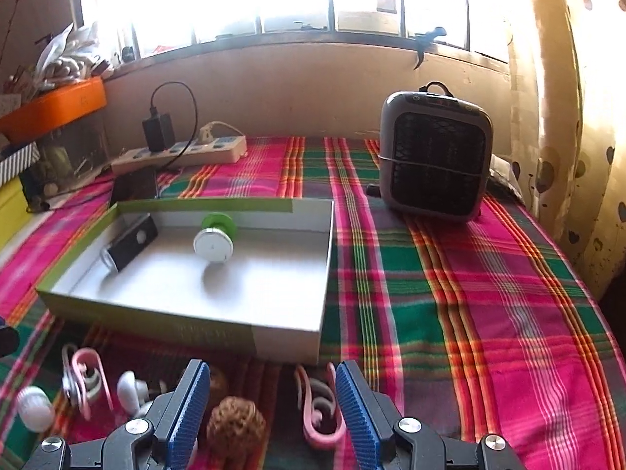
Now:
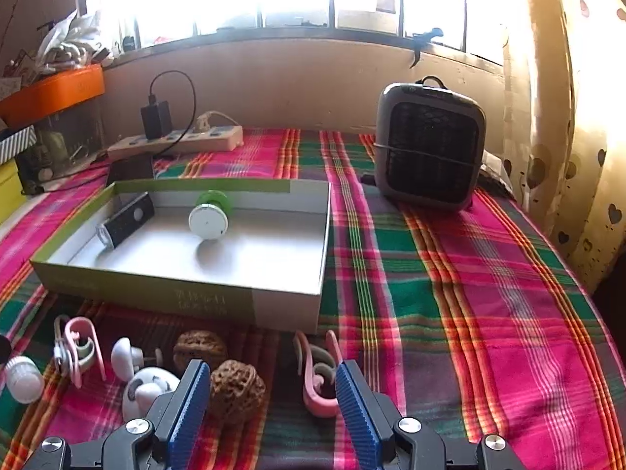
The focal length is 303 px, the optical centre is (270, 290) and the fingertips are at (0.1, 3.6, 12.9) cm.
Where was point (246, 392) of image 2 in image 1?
[246, 429]
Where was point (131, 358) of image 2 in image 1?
[136, 391]
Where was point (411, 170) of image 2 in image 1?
[417, 183]
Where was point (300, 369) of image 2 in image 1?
[300, 404]
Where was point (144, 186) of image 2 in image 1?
[146, 206]
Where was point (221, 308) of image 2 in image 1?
[223, 342]
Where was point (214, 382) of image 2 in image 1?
[214, 420]
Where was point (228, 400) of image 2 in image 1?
[229, 437]
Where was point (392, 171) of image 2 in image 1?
[397, 184]
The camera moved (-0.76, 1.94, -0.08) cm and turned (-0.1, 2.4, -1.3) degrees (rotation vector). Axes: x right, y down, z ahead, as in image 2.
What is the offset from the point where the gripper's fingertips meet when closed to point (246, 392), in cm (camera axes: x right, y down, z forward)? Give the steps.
Same point in image 1: (246, 429)
Lens distortion: too large to triangulate
Depth ~ 13.7 cm
Right of the camera ~ -1.1 cm
Down from the camera ~ 4.8 cm
From the fingertips = (right, down, depth) - fingertips = (-1.1, 4.8, 13.7) - (0.1, 3.6, 12.9) = (-1.2, 1.2, 0.8) cm
Between the fingers? maybe
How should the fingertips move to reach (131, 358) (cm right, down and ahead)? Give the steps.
Same point in image 1: (136, 391)
Lens distortion: too large to triangulate
Depth ~ 15.3 cm
Right of the camera ~ -7.7 cm
Down from the camera ~ 3.8 cm
From the fingertips = (right, down, depth) - fingertips = (-7.7, 3.8, 15.3) - (0.1, 3.6, 12.9) = (-7.8, 0.2, 2.4) cm
Between the fingers? no
